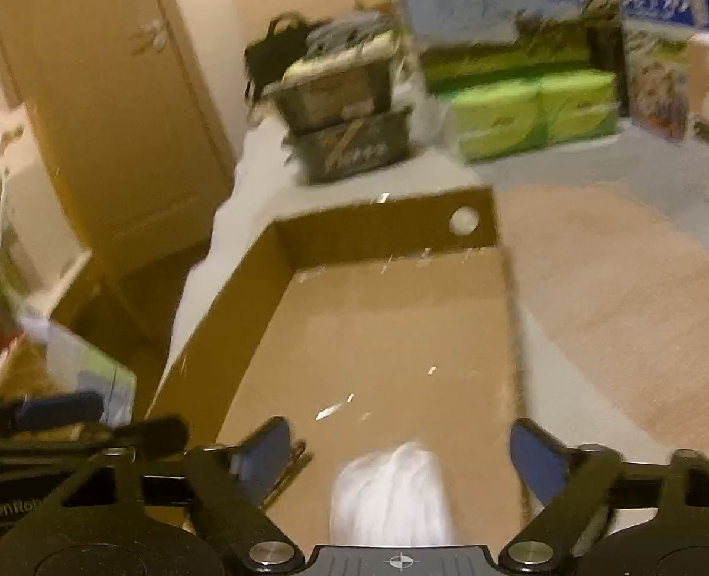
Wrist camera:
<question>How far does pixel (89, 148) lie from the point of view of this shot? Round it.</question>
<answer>About 166 cm.</answer>
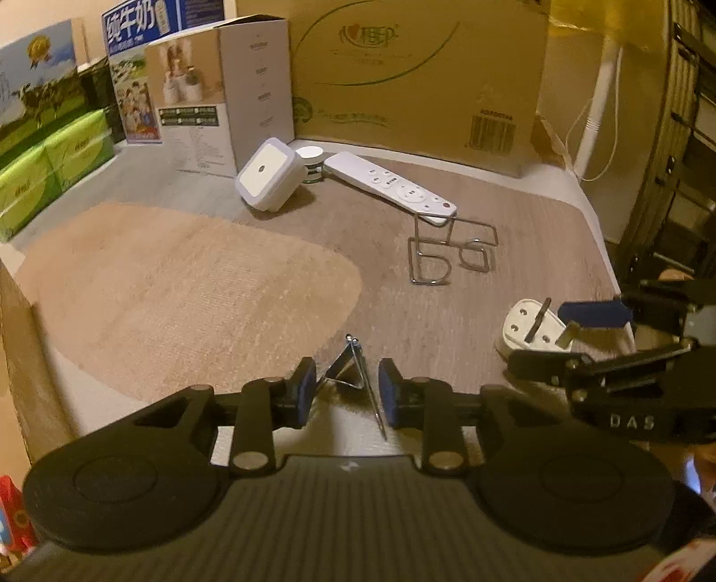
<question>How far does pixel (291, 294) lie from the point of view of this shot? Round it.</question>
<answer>About 23 cm.</answer>
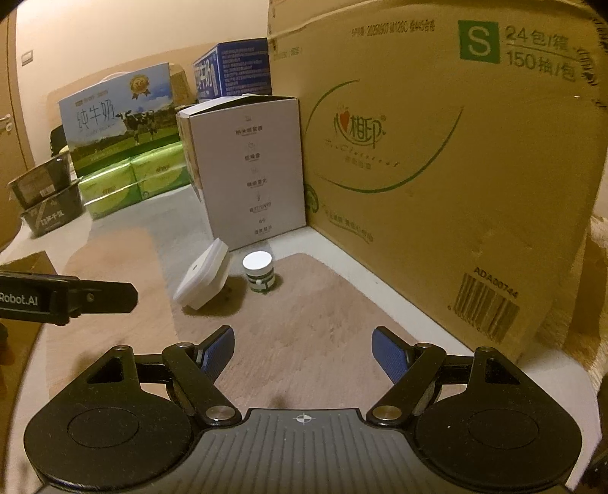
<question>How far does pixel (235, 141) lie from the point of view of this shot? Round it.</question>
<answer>About 29 cm.</answer>
